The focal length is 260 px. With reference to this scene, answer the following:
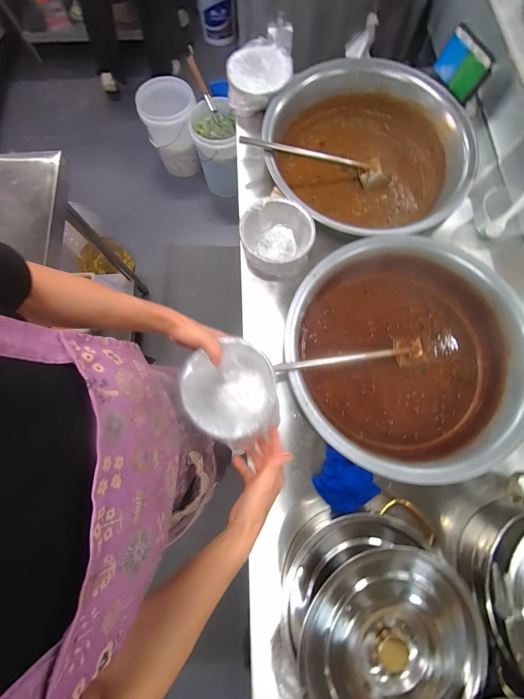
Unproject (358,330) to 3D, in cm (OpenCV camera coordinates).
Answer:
(28.2, -5.6, 76.8)

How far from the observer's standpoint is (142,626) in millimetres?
305

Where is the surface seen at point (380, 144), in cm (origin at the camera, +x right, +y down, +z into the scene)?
(48.0, -82.6, 105.7)

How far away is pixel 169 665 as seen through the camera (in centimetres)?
28.8

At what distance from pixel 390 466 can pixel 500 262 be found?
0.72 m

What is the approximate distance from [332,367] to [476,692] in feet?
1.98

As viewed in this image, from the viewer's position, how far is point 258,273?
730 millimetres

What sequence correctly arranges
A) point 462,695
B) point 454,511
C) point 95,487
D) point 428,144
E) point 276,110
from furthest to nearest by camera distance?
point 428,144
point 276,110
point 454,511
point 462,695
point 95,487

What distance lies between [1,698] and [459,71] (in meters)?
1.58

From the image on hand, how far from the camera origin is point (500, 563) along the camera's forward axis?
482mm

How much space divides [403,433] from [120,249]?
5.467ft

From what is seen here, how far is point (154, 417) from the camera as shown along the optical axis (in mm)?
283

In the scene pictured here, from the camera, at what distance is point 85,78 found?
187.6cm

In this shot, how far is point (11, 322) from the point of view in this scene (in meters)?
0.19

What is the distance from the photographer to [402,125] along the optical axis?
0.98 m

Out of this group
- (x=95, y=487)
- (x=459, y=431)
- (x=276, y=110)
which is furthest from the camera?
(x=276, y=110)

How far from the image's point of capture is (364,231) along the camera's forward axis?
0.75m

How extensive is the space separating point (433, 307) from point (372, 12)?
1.52m

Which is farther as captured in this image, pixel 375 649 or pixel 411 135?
pixel 411 135

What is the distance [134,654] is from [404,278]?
3.039 feet

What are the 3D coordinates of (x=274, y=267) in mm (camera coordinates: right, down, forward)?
(34, -216, 687)

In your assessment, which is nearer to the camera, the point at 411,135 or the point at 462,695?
the point at 462,695

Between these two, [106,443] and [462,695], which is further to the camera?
[462,695]
